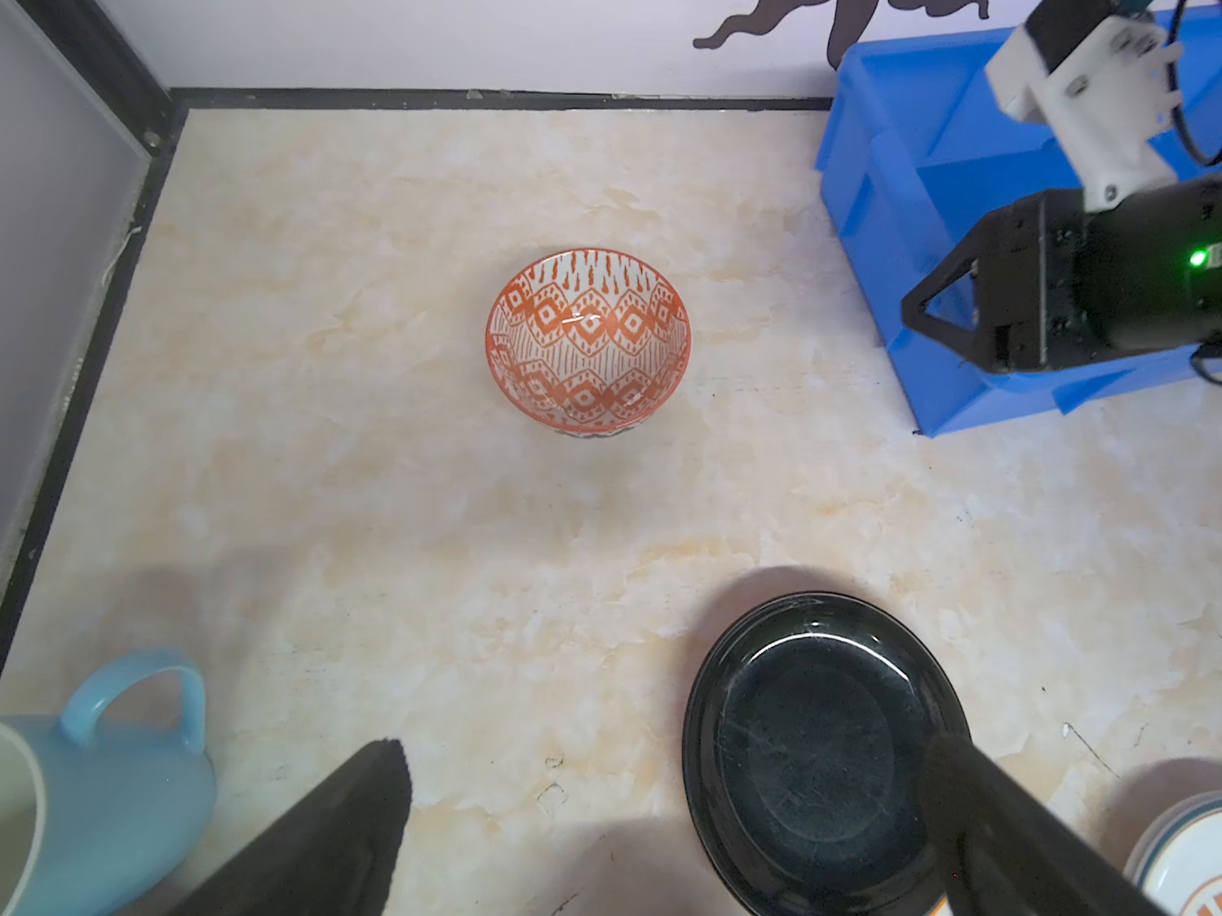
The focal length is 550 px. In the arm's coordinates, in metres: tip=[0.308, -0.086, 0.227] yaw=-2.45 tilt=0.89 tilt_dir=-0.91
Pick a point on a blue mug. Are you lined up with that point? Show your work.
Blue mug: at (38, 825)
Going straight down, the gripper lands at: (636, 745)
Error right in the picture ~ -0.199 m
Error up in the picture ~ -0.017 m
Picture right, in the arm's axes = (cos(yaw), sin(yaw)) = (cos(-2.45), sin(-2.45)) = (-0.770, -0.638)
Picture up, in the arm's axes = (-sin(yaw), cos(yaw)) = (0.638, -0.770)
Move = error right * picture right + error up * picture up = -0.199 * (-0.770, -0.638) + (-0.017) * (0.638, -0.770) = (0.142, 0.140) m
New position = tip + move = (0.308, -0.086) + (0.142, 0.140) = (0.450, 0.054) m
Distance to move = sqrt(0.142**2 + 0.140**2) = 0.199 m
Lined up (within 0.02 m)? 0.199 >= 0.02, so no
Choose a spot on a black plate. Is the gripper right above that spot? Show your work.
Black plate: at (809, 758)
Going straight down, the gripper lands at: (636, 745)
Error right in the picture ~ 0.092 m
Error up in the picture ~ -0.006 m
Picture right, in the arm's axes = (cos(yaw), sin(yaw)) = (cos(-2.45), sin(-2.45)) = (-0.770, -0.638)
Picture up, in the arm's axes = (-sin(yaw), cos(yaw)) = (0.638, -0.770)
Move = error right * picture right + error up * picture up = 0.092 * (-0.770, -0.638) + (-0.006) * (0.638, -0.770) = (-0.075, -0.054) m
New position = tip + move = (0.308, -0.086) + (-0.075, -0.054) = (0.233, -0.140) m
Distance to move = sqrt((-0.075)**2 + (-0.054)**2) = 0.092 m
Lined up (within 0.02 m)? 0.092 >= 0.02, so no
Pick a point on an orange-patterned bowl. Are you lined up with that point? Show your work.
Orange-patterned bowl: at (586, 339)
Going straight down, the gripper lands at: (636, 745)
Error right in the picture ~ -0.034 m
Error up in the picture ~ 0.230 m
Picture right, in the arm's axes = (cos(yaw), sin(yaw)) = (cos(-2.45), sin(-2.45)) = (-0.770, -0.638)
Picture up, in the arm's axes = (-sin(yaw), cos(yaw)) = (0.638, -0.770)
Move = error right * picture right + error up * picture up = -0.034 * (-0.770, -0.638) + 0.230 * (0.638, -0.770) = (0.173, -0.155) m
New position = tip + move = (0.308, -0.086) + (0.173, -0.155) = (0.481, -0.241) m
Distance to move = sqrt(0.173**2 + (-0.155)**2) = 0.232 m
Lined up (within 0.02 m)? 0.232 >= 0.02, so no
